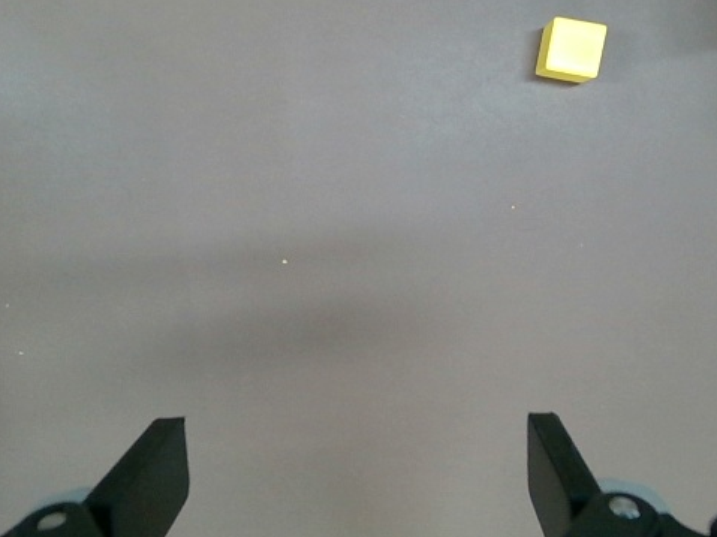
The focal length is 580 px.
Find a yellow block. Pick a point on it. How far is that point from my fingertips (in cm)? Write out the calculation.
Where the fingertips would meet: pixel (357, 425), depth ≈ 16.4 cm
Yellow block: pixel (569, 54), depth ≈ 52.8 cm
Ahead = object depth − fingertip depth = 52.8 − 16.4 = 36.4 cm
Right of the fingertips ≈ 17.0 cm
Down from the fingertips ≈ -20.6 cm
Straight-line distance = √(ahead² + right² + down²) = √(36.4² + 17.0² + (-20.6)²) = 45.1 cm
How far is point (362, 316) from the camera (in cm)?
61.6
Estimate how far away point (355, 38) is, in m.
0.58
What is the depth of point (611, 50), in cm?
57.4
